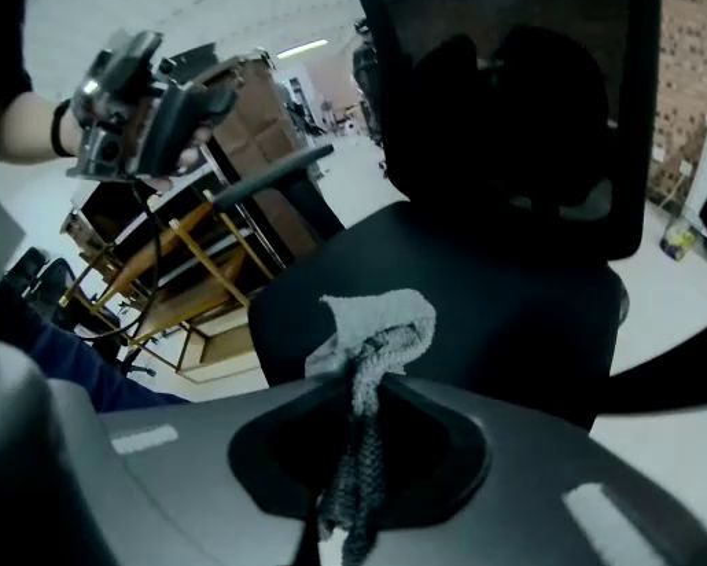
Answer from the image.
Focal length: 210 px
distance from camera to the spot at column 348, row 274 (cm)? 35.4 centimeters.
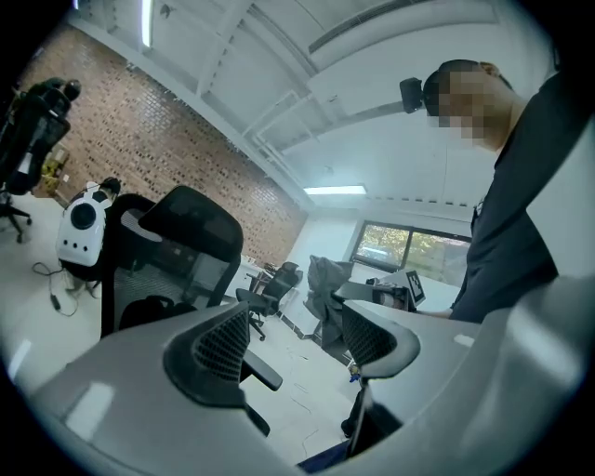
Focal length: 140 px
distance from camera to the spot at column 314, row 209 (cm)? 367.6 centimeters.
